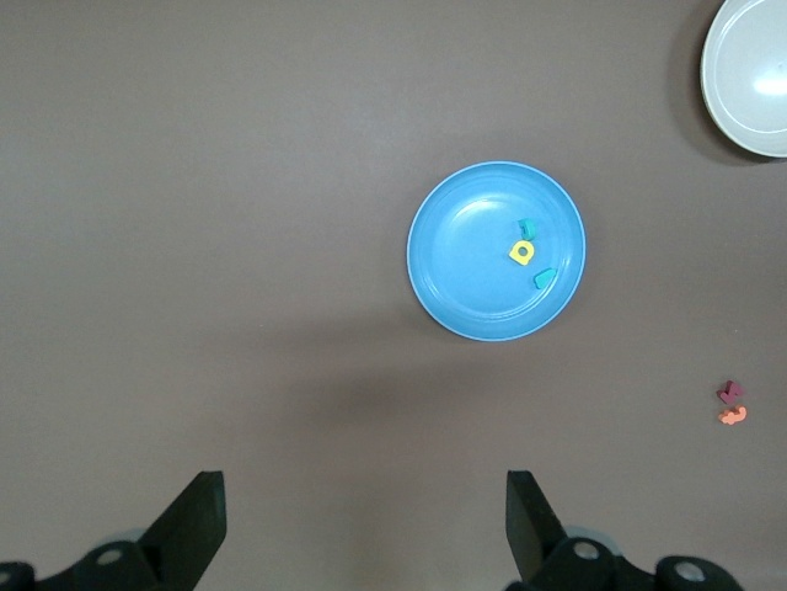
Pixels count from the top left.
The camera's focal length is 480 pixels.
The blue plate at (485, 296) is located 40.4 centimetres from the end effector's fingertips.
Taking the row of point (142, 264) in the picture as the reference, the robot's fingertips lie below it.
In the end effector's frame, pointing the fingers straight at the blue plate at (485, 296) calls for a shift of 11.0 centimetres right and 3.4 centimetres up.
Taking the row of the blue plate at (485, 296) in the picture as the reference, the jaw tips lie below it.
